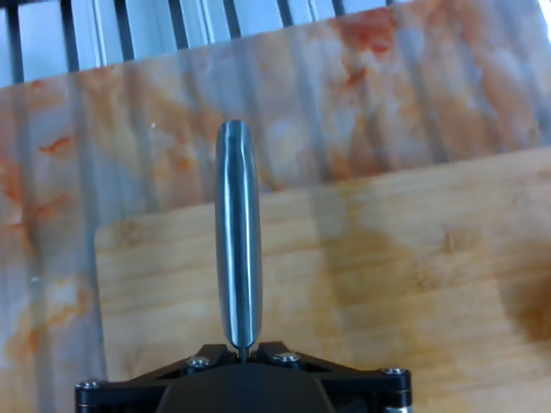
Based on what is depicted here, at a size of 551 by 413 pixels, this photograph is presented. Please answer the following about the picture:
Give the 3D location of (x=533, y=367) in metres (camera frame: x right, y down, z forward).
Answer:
(0.153, 0.096, 0.316)

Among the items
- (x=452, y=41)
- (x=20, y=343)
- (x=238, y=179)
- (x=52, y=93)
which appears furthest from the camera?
(x=452, y=41)

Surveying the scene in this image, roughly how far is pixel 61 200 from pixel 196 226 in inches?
3.79

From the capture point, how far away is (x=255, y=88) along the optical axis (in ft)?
1.221

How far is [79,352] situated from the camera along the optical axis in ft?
1.036

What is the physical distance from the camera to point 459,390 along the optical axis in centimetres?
31.0

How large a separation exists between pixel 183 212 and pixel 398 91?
17.7cm

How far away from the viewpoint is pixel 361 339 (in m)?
0.315

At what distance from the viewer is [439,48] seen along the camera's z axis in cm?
38.8

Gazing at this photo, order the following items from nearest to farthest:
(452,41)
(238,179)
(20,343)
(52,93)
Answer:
(238,179), (20,343), (52,93), (452,41)

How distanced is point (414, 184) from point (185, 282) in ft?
0.528

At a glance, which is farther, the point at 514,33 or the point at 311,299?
the point at 514,33

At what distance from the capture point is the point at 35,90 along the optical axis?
0.363 meters

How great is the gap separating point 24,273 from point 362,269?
0.708ft

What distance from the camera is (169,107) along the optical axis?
0.365 meters

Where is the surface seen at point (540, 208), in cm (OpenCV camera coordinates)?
(16.9, 0.1, 34.3)

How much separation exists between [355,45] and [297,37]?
0.042 m

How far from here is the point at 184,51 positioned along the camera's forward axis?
378mm

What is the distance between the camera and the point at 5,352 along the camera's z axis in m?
0.313

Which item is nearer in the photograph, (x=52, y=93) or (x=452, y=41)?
(x=52, y=93)

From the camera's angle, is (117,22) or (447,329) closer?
(447,329)

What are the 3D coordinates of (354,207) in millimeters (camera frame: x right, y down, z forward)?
(51, 0, 337)

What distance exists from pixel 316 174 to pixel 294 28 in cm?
11.5
